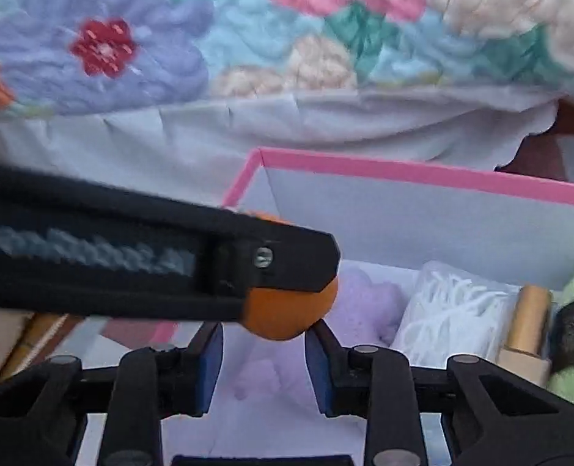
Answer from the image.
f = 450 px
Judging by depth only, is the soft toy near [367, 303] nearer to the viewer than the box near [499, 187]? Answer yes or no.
no
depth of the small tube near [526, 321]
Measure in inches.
Looks like 9.3 inches.
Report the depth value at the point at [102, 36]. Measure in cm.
27.5 centimetres or so.
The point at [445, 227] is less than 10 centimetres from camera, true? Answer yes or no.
no
